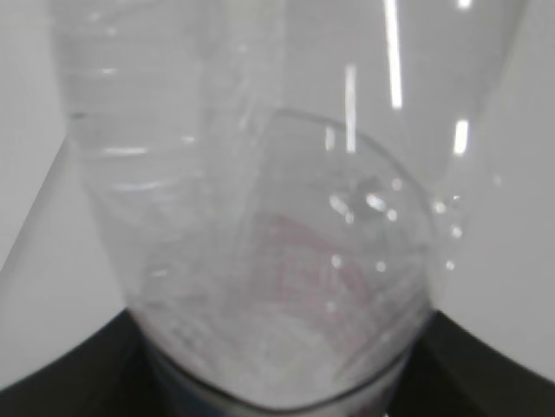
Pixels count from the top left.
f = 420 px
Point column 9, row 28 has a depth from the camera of 39.6 cm.
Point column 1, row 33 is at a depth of 40.0 cm.
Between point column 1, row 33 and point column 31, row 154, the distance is 11.4 cm.
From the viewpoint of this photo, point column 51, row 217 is 42.5 cm away.
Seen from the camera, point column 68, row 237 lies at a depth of 42.5 cm.
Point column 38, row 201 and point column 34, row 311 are 10.7 cm apart.
